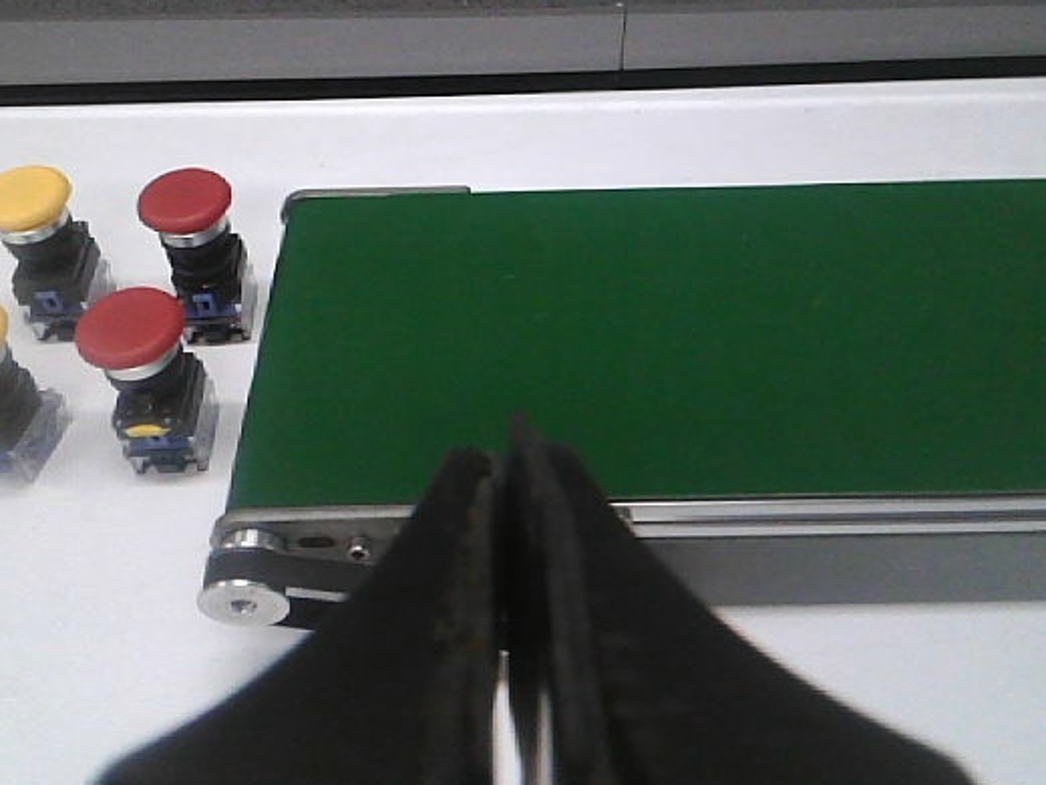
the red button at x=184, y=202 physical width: 3.7 centimeters
